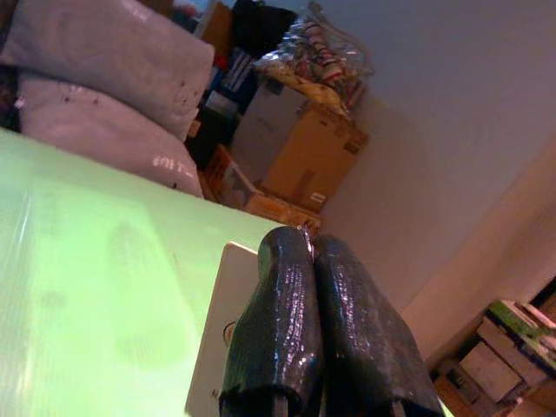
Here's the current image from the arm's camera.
From where the camera stands, is the point at <109, 93> or the point at <494, 352> closer?
The point at <109, 93>
From the viewpoint of this shot, is the point at <364, 301> under 4.7 inches away? Reply YES or NO.
YES
The point at <177, 274> and the point at <42, 337>: which of them is farther from the lens?
The point at <177, 274>
Nearer to camera: the point at <314, 43>, or the point at <528, 107>?
The point at <528, 107>
The point at <109, 93> and the point at <494, 352>: distance? Give it in inches.
54.2 inches
